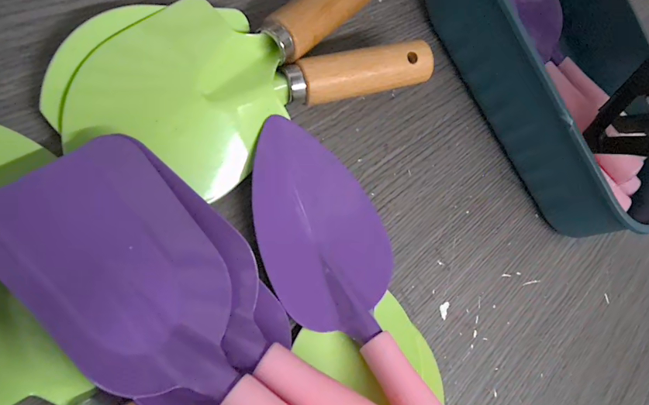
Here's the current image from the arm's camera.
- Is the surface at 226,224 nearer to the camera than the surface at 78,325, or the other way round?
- The surface at 78,325
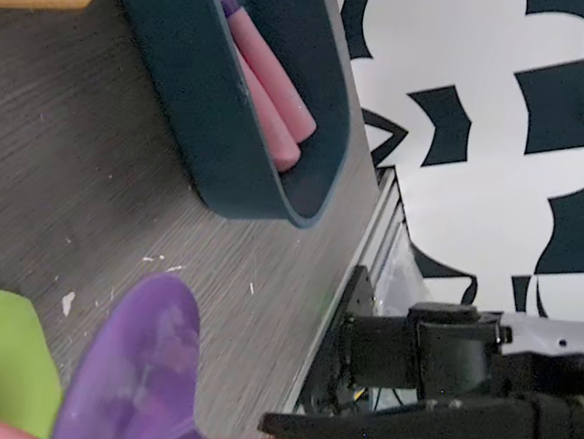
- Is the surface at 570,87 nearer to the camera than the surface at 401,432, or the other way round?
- The surface at 401,432
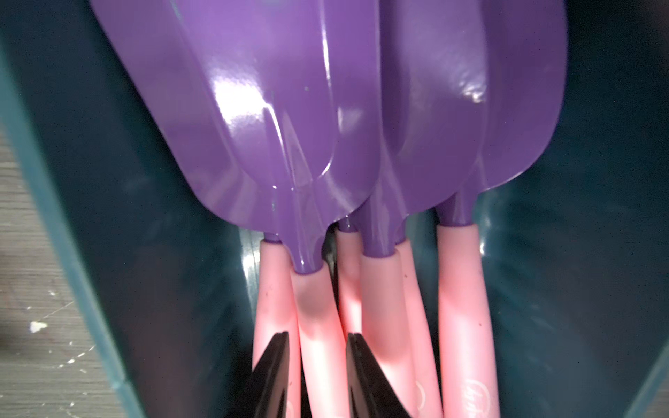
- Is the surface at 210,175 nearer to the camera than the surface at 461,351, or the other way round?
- The surface at 210,175
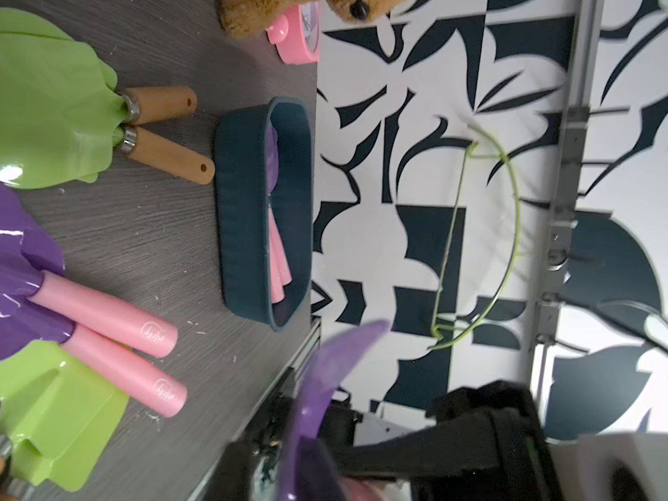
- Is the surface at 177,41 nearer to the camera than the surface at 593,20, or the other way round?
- The surface at 177,41
